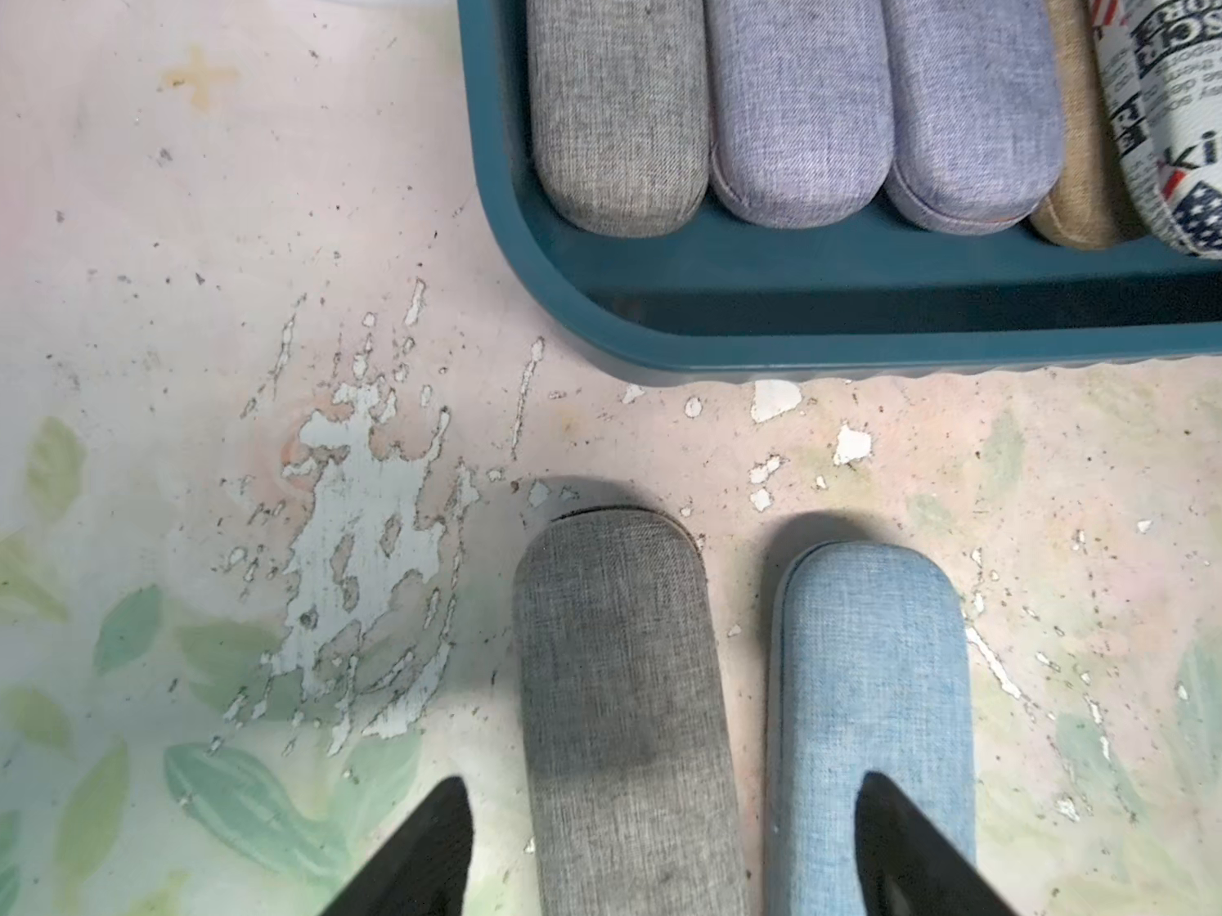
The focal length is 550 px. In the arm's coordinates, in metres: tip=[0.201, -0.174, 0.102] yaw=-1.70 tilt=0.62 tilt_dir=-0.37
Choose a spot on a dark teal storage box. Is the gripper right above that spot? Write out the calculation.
Dark teal storage box: at (725, 301)
Spot straight below the gripper: (629, 686)
Offset right in the picture ≈ 0.039 m
Offset up in the picture ≈ 0.121 m
Picture right, in the arm's axes = (cos(yaw), sin(yaw)) = (cos(-1.70), sin(-1.70)) = (-0.129, -0.992)
Picture up, in the arm's axes = (-sin(yaw), cos(yaw)) = (0.992, -0.129)
Move = offset right × picture right + offset up × picture up = 0.039 × (-0.129, -0.992) + 0.121 × (0.992, -0.129) = (0.115, -0.054) m
Goal = tip + move = (0.201, -0.174) + (0.115, -0.054) = (0.316, -0.228) m
Distance to move = √(0.115² + (-0.054)²) = 0.127 m
Lined up (within 0.02 m)? 0.127 ≥ 0.02, so no
